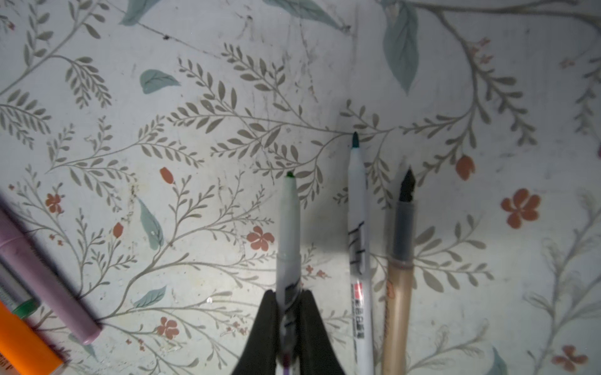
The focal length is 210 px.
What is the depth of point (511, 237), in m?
0.101
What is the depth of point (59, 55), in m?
0.119
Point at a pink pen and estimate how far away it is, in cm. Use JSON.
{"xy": [88, 327], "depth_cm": 14.2}
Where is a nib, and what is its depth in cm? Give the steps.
Location: (408, 185)
Endpoints: (405, 201), (410, 168)
Size in pixels = √((410 − 405)² + (201 − 168)²) = 33 px
Physical size ≈ 1.5 cm
Depth = focal length × physical size / size in pixels = 210 × 1.5 / 33 = 9.5 cm
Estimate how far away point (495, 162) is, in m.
0.097
